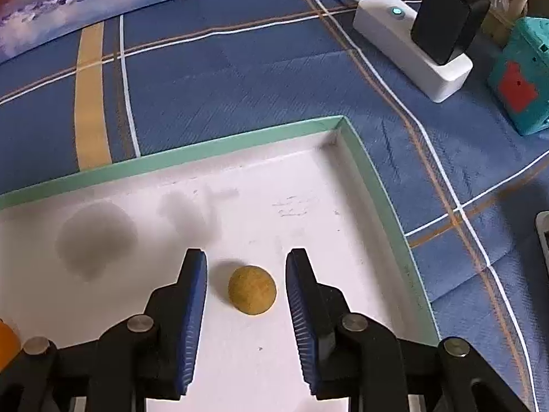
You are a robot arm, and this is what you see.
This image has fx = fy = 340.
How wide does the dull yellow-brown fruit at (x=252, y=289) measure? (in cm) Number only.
2.5

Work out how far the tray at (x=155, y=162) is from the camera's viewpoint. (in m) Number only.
0.205

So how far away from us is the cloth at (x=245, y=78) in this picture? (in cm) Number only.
26.2

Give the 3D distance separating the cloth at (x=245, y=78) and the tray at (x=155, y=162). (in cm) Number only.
10.4

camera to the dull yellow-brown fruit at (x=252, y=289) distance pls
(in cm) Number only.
16.7

